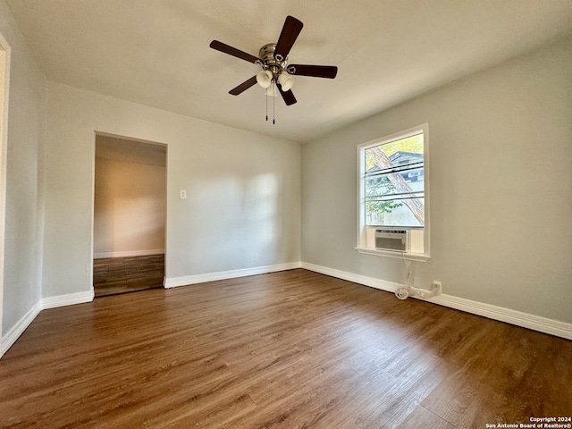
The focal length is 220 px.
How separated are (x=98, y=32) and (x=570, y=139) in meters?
4.02

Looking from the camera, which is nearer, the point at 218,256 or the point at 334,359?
the point at 334,359

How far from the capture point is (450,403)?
121 cm

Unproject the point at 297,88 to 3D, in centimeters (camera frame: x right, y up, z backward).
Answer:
(13, 148, -264)

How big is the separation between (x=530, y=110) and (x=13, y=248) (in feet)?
15.2

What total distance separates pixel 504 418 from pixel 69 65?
4.29 m

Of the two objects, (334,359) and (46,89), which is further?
(46,89)

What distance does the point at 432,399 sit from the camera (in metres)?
1.23

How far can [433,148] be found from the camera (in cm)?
269

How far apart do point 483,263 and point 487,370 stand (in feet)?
3.98

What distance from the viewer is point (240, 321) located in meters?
2.18

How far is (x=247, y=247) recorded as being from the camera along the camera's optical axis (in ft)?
13.0

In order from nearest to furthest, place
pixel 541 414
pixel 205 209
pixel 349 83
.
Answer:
pixel 541 414
pixel 349 83
pixel 205 209

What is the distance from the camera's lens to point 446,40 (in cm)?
192

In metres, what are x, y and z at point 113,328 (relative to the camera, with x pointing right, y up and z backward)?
(-1.56, -1.03, -2.03)

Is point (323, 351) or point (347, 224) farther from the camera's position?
point (347, 224)

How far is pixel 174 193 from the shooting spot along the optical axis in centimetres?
330

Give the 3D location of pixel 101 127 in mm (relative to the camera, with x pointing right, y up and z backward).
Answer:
(-2304, 1088, -2795)

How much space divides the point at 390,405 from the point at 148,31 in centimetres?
312

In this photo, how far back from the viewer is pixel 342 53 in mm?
2080

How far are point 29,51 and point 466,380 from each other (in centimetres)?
433

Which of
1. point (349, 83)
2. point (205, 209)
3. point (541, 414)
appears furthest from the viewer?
point (205, 209)

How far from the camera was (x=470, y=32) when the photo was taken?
1.83 m
